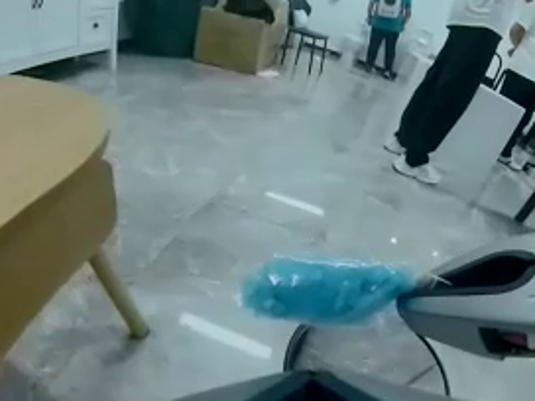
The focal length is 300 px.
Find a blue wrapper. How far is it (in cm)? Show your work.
Position in the image: (297, 289)
Edge pixels: (244, 287), (398, 296)
Apparent size = √((398 - 244)² + (296 - 287)²) = 154 px
Real size ≈ 10.1 cm
Depth = focal length × real size / apparent size = 300 × 10.1 / 154 = 19.7 cm
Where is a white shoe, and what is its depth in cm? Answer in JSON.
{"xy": [425, 175], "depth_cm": 154.5}
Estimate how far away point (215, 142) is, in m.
1.256
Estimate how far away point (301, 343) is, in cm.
40.1
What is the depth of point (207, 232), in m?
0.831
